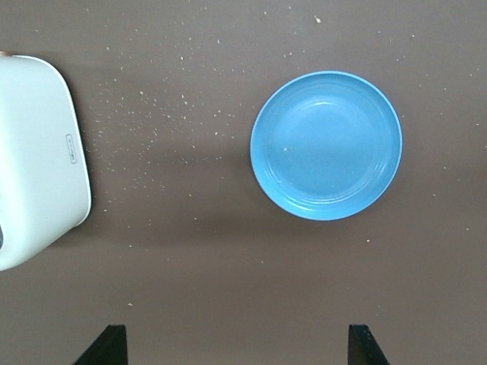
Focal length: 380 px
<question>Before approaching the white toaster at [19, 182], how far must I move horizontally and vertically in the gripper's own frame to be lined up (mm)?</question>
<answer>It's 236 mm to the left and 52 mm up in the gripper's frame.</answer>
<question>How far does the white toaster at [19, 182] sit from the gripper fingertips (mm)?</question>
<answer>324 mm away.</answer>
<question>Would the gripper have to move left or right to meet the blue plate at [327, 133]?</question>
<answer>Confirmed: right.</answer>
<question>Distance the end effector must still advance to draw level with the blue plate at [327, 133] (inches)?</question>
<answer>That'd be 13.7 in.</answer>
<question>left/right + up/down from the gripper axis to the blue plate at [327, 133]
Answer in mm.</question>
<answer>The in-plane displacement from the gripper axis to the blue plate at [327, 133] amounts to 96 mm to the right and 109 mm up.</answer>
